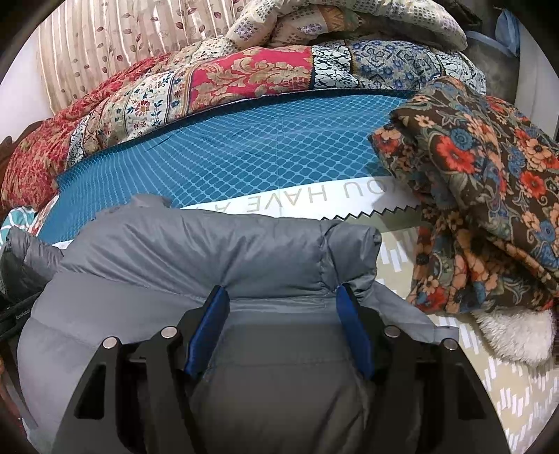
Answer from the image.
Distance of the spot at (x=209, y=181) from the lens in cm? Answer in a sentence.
I'd say 22.3 cm.
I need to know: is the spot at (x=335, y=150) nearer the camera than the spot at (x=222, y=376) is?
no
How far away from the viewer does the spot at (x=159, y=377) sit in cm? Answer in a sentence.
The depth is 5.0 cm.
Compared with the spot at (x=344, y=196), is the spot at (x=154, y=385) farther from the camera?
no
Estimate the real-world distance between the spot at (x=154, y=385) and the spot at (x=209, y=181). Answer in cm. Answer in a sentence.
It's about 21.0 cm.
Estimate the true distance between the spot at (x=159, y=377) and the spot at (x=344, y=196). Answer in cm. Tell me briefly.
~17.2 cm
